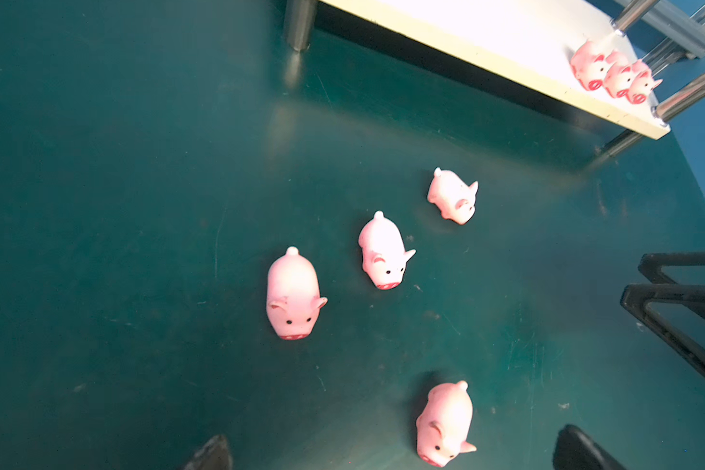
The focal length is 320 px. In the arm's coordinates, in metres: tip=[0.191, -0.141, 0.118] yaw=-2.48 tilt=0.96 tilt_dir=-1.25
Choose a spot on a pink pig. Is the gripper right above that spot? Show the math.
Pink pig: pixel (443, 423)
Spot straight below the gripper: (302, 430)
Offset right in the image ≈ 0.080 m
Offset up in the image ≈ 0.002 m
Image right, in the arm's axes = (cos(yaw), sin(yaw)) = (cos(-2.48), sin(-2.48)) = (-0.789, -0.614)
Image up, in the arm's axes = (-sin(yaw), cos(yaw)) = (0.614, -0.789)
Move = offset right × image right + offset up × image up = 0.080 × (-0.789, -0.614) + 0.002 × (0.614, -0.789) = (-0.062, -0.051) m
Goal = tip + move = (0.191, -0.141) + (-0.062, -0.051) = (0.129, -0.192) m
Distance to move = √((-0.062)² + (-0.051)²) = 0.080 m
Lined up (within 0.02 m)? 0.080 ≥ 0.02, so no
